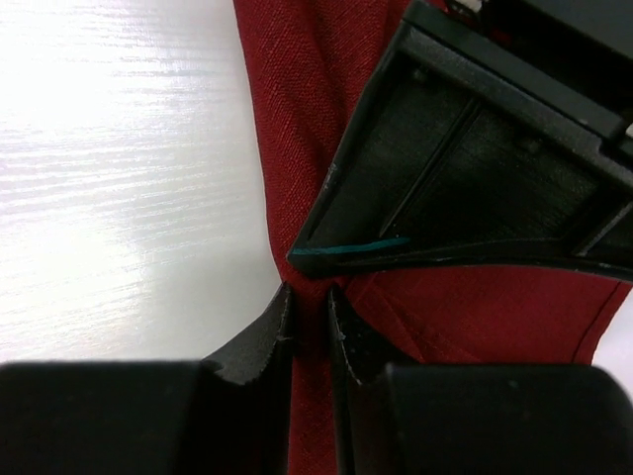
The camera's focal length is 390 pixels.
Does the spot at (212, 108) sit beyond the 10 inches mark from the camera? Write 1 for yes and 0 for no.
0

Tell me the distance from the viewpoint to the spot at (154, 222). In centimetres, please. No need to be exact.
14

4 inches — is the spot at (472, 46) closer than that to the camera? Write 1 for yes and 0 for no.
1

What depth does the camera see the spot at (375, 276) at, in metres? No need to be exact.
0.17

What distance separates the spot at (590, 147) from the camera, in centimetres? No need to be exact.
8

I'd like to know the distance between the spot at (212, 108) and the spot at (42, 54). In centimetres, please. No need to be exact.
6

